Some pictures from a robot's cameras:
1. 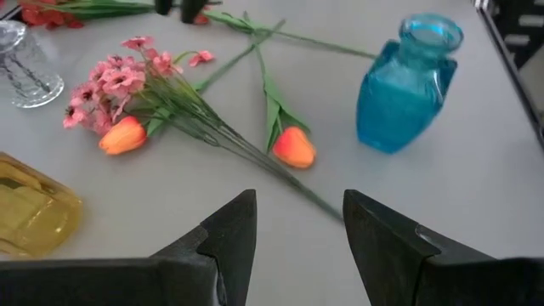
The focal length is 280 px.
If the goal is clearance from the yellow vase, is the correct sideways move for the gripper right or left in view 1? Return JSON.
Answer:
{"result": "right"}
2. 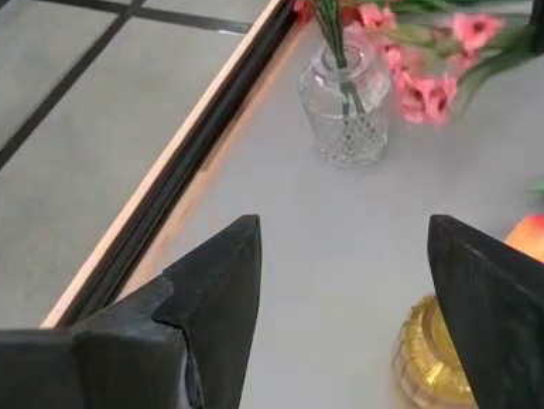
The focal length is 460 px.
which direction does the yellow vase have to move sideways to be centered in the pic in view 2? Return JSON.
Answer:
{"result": "left"}
